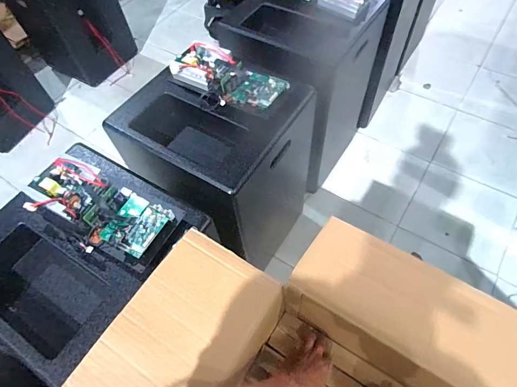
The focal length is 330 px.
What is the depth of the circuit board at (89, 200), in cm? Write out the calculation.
Opposite edges: (32, 179), (150, 245)
Real size ≈ 28.1 cm
Apparent size = √((150 - 32)² + (245 - 179)²) = 135 px
Depth = focal length × real size / apparent size = 330 × 28.1 / 135 = 68.7 cm
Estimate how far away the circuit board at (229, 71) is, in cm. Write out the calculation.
Opposite edges: (176, 56), (270, 105)
Real size ≈ 28.2 cm
Apparent size = √((270 - 176)² + (105 - 56)²) = 106 px
Depth = focal length × real size / apparent size = 330 × 28.2 / 106 = 87.8 cm
